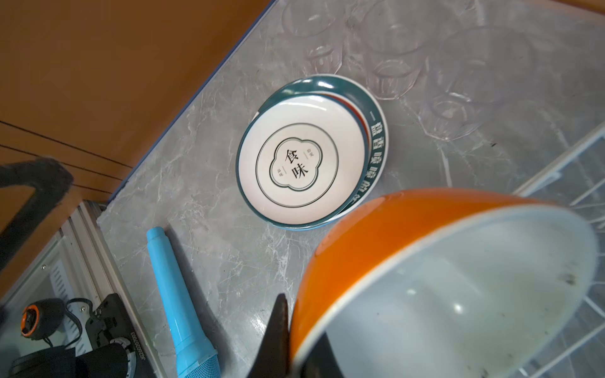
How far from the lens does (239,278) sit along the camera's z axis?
310 millimetres

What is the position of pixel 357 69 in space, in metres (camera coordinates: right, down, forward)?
(0.100, -0.171, 0.341)

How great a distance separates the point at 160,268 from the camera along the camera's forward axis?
1.038ft

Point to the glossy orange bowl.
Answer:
(425, 261)

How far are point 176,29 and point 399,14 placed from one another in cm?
39.2

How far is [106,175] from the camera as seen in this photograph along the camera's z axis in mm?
455

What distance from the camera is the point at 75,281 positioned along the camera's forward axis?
0.400 metres

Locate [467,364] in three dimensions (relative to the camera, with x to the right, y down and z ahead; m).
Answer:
(0.091, 0.090, 0.112)

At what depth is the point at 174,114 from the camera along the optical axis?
0.474 meters

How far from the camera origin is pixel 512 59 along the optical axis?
0.278 m

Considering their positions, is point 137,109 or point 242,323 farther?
point 137,109

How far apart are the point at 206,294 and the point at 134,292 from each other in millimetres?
143

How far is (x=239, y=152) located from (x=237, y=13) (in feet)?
1.062

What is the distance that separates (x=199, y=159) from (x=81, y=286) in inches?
12.32

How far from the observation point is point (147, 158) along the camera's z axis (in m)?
0.431

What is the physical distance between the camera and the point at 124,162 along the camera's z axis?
46.4cm

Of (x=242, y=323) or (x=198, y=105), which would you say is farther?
(x=198, y=105)
